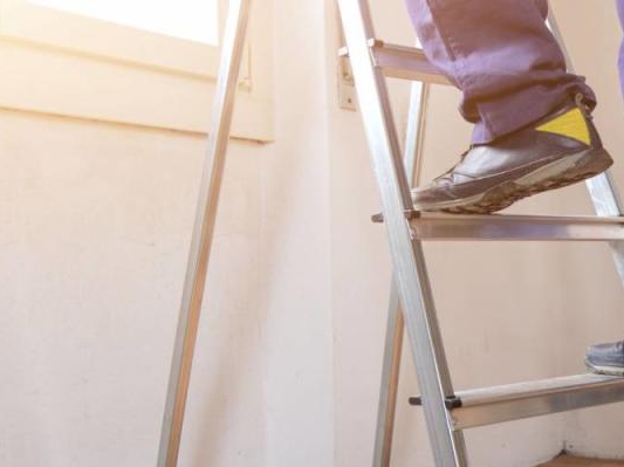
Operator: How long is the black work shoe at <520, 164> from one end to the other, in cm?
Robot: Around 27.5 centimeters, longest side.
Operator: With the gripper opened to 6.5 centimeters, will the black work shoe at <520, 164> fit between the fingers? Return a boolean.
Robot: false
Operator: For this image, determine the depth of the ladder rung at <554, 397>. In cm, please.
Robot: 208.9 centimeters.
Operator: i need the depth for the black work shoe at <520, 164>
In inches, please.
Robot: Roughly 78.8 inches from the viewpoint.
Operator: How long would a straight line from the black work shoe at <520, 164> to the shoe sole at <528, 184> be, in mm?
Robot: I get 36 millimeters.
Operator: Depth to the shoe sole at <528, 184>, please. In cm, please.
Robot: It's 202.4 centimeters away.
